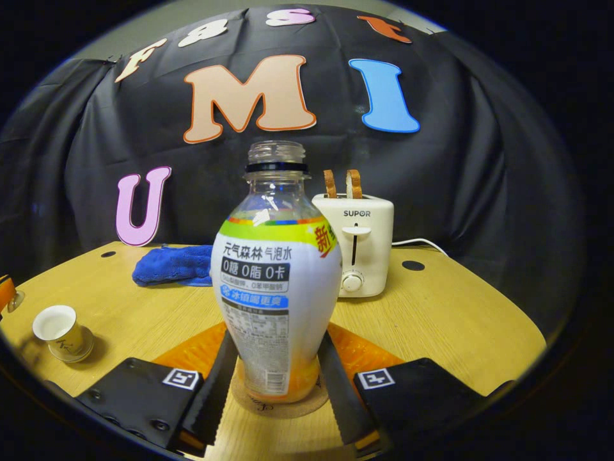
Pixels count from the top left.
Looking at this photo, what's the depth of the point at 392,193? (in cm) 66.8
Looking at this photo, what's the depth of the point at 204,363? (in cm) 7.4
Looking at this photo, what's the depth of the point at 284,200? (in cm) 8.8
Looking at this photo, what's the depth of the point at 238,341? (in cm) 9.0
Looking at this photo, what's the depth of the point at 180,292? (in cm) 31.4
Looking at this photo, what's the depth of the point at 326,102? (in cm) 56.9
